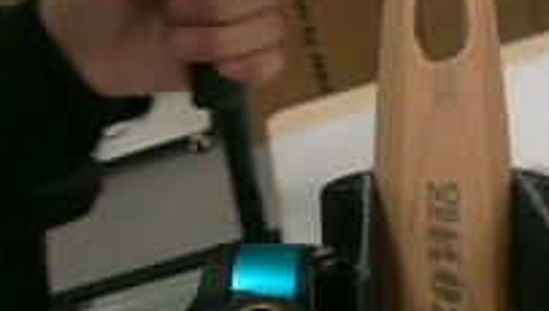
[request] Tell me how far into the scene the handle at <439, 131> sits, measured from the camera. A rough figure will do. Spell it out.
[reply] nine centimetres
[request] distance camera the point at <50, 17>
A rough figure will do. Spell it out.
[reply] thirty-one centimetres
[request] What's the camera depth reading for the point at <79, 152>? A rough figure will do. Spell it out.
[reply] thirty-seven centimetres
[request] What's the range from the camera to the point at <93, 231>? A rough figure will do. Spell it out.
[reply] one hundred eighty-one centimetres
